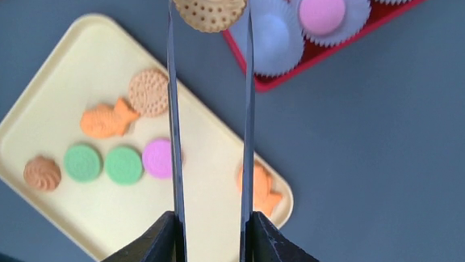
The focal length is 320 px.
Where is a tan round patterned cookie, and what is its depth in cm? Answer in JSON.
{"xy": [211, 2], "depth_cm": 14.0}
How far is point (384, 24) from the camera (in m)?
0.313
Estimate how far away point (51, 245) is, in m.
0.391
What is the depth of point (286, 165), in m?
0.349
